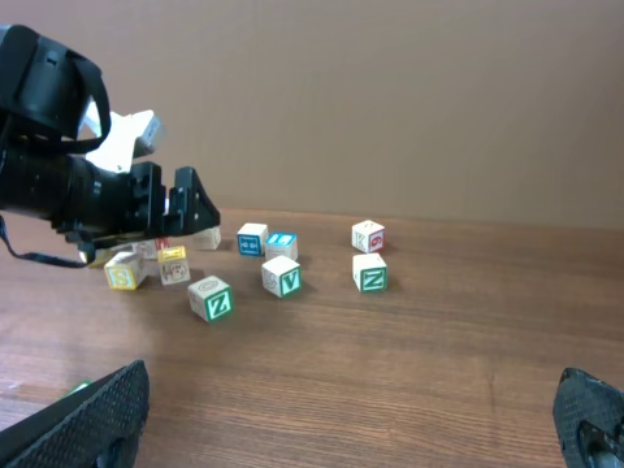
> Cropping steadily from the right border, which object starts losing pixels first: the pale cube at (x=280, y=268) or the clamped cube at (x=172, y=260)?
the pale cube
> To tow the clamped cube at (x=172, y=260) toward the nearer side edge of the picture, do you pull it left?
yes
